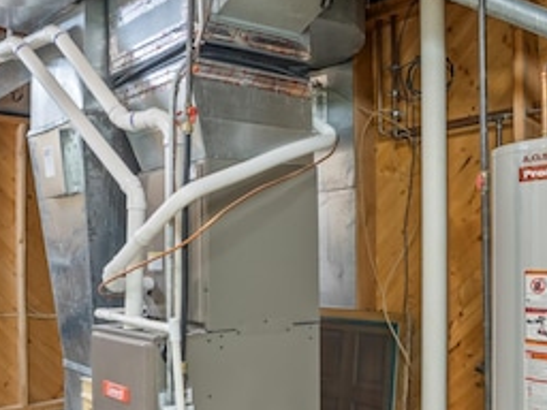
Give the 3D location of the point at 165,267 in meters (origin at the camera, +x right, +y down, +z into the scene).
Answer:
(-0.42, 0.25, 2.47)

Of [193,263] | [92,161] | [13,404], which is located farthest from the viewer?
[13,404]

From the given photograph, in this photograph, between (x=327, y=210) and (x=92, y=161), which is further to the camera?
(x=327, y=210)

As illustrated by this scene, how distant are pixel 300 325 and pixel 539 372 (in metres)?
0.91

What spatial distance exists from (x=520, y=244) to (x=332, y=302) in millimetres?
1670

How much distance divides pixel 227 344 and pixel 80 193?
1066mm

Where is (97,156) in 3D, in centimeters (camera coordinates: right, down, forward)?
(-78, -21, 281)

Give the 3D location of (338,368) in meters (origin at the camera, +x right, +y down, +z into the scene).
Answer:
(0.35, 0.92, 3.67)

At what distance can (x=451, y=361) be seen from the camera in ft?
11.3

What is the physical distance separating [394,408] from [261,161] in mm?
1712

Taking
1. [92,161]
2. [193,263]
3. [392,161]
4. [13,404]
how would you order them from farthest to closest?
[13,404]
[392,161]
[92,161]
[193,263]

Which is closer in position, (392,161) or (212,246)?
(212,246)

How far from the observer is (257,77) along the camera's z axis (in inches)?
110

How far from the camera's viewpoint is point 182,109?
2.47m

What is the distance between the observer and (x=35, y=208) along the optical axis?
16.7 ft

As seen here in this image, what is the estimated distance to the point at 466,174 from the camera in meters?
3.47

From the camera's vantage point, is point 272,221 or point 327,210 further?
point 327,210

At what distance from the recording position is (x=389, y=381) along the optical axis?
346cm

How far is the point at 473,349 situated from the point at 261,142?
154cm

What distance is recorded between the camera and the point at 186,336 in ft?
7.85

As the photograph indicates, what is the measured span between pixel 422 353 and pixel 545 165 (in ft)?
4.23

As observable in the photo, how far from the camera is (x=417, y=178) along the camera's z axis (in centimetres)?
370

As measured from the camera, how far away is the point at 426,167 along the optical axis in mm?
3103
